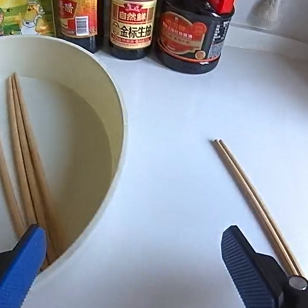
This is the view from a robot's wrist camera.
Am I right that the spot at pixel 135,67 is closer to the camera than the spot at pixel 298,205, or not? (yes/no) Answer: No.
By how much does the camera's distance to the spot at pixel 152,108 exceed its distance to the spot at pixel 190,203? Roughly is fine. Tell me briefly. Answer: Looks like 7 cm.
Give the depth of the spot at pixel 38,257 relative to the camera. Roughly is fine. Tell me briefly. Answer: Estimated at 10 cm.
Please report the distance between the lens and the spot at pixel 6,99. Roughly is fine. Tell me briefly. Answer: It's 27 cm away.
